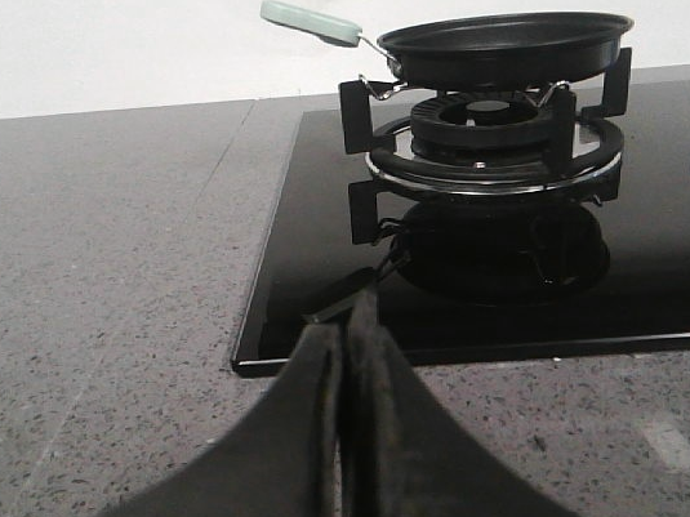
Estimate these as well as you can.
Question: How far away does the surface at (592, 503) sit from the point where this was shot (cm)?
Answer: Approx. 18.5 centimetres.

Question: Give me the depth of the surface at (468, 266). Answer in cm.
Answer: Approx. 30.9 centimetres.

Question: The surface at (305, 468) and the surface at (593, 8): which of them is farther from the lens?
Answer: The surface at (593, 8).

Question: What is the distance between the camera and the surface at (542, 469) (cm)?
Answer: Approx. 19.7 centimetres.

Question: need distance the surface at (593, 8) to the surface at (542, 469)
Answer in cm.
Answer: Approx. 61.1 centimetres.

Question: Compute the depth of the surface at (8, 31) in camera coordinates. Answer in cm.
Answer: Approx. 68.0 centimetres.

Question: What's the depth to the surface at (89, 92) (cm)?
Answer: Approx. 71.1 centimetres.

